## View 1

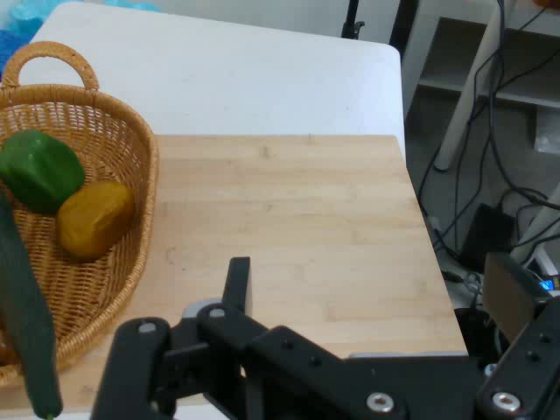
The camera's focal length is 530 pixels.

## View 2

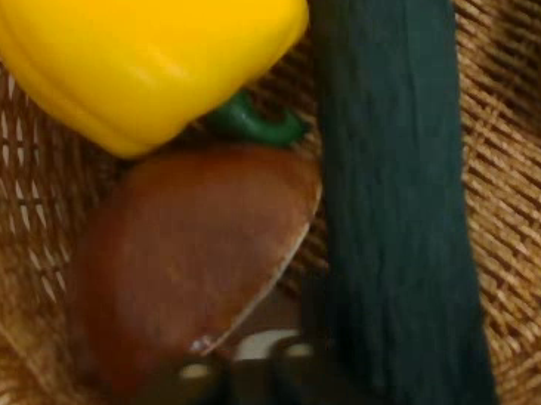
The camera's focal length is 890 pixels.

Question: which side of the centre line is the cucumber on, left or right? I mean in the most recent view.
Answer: right

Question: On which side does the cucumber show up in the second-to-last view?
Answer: left

